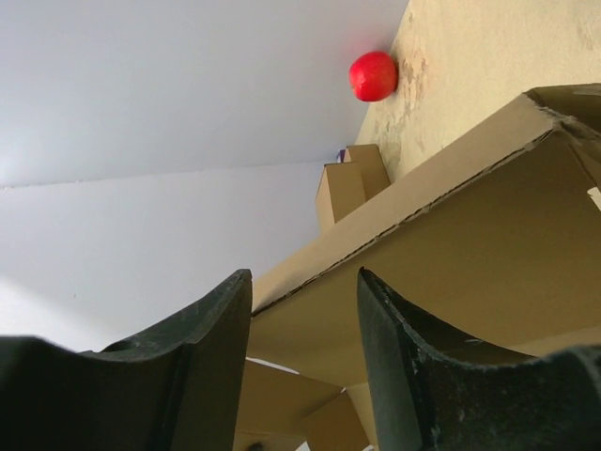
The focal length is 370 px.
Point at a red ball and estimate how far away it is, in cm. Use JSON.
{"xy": [372, 74], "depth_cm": 57.1}
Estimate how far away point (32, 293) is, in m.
0.814
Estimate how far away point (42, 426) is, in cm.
3.6
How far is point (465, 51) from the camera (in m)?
0.398
